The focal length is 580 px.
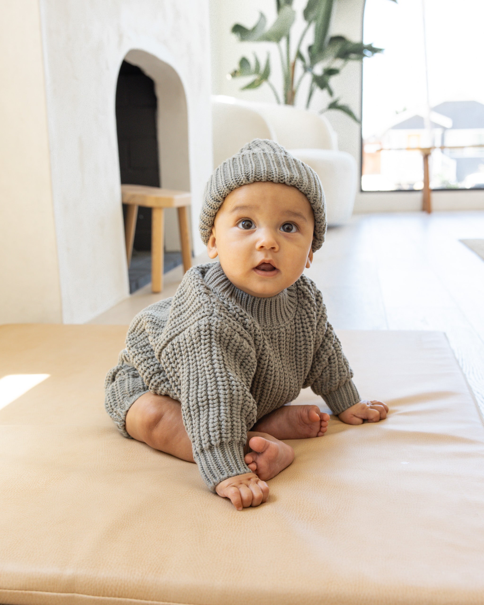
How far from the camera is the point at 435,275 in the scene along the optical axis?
8.66 ft

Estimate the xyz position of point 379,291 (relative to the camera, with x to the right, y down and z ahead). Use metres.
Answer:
(0.56, -0.05, 2.37)

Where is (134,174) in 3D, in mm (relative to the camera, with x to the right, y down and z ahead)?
(-601, -715, 3232)

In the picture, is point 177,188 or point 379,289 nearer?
point 379,289

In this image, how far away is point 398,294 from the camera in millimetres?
2322

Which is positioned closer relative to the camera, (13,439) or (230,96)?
(13,439)

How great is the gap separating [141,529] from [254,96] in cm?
547

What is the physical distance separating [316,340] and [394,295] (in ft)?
4.46

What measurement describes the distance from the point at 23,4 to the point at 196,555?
5.39ft

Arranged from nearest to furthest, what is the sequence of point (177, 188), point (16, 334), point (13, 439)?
point (13, 439) < point (16, 334) < point (177, 188)

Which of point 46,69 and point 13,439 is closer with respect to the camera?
point 13,439

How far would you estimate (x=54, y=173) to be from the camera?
70.7 inches

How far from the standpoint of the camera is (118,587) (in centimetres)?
63

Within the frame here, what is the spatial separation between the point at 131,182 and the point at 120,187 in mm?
779

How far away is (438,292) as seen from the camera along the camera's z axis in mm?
2334

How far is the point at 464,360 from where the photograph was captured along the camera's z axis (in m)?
1.56

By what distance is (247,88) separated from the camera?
507cm

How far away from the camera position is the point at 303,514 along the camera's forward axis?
743mm

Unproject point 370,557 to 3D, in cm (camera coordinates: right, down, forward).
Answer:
(15, 29, 66)

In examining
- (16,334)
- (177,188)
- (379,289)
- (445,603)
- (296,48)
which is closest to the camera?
(445,603)

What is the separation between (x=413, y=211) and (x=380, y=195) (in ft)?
1.20

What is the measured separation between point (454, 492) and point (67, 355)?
3.39 ft

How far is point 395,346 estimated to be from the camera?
1.50m
